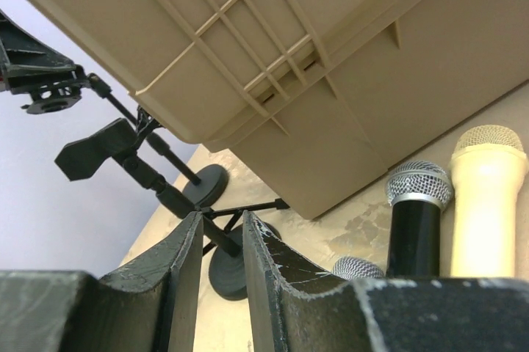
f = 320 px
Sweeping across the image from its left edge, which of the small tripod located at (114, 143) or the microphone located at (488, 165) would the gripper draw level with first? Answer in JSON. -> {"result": "the small tripod"}
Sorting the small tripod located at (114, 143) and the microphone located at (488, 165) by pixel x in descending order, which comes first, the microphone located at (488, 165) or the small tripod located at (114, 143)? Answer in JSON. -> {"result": "the microphone"}
